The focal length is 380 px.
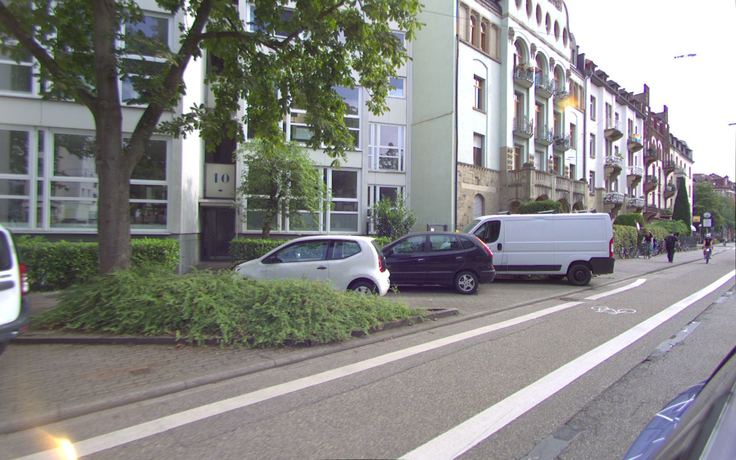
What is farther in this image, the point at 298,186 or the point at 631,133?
the point at 631,133

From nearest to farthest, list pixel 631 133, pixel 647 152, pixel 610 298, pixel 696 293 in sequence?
pixel 610 298 < pixel 696 293 < pixel 631 133 < pixel 647 152

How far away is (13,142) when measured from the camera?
12508mm

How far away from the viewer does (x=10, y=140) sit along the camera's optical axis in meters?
12.3

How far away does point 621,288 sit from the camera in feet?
37.0

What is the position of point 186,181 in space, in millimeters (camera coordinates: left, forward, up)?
(5874, 12664, 1403)

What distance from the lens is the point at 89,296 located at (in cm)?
586

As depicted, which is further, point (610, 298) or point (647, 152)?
point (647, 152)

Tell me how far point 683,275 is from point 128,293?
59.7 ft

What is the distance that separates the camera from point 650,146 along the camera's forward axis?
50074 millimetres

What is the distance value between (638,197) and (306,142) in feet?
151

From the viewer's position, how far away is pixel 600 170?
37195 millimetres

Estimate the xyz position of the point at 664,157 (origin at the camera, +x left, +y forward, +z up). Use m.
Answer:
(-42.82, 54.10, 9.33)

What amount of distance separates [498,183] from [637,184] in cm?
3046

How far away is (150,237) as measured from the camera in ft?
38.3

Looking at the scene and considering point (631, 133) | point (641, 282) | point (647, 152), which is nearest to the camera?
point (641, 282)

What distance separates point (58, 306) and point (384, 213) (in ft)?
39.2

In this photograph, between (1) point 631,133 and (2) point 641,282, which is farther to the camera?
(1) point 631,133

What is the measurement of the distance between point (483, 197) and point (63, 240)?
20.8 metres

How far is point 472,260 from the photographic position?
9.88m

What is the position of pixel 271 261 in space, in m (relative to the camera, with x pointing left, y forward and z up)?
(1.86, 7.78, -0.70)

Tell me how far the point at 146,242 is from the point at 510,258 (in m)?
10.6

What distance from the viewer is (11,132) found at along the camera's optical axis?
12101 mm
